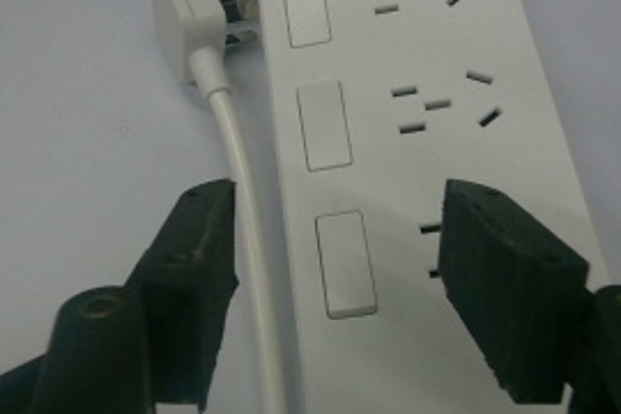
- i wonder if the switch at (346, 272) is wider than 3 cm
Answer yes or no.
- No
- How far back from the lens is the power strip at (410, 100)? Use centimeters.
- Approximately 15.5 cm
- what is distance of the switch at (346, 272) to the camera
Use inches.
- Approximately 5.6 in
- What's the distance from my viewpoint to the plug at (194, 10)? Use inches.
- Approximately 6.6 in
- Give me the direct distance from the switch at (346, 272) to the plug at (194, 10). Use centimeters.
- Approximately 9.9 cm
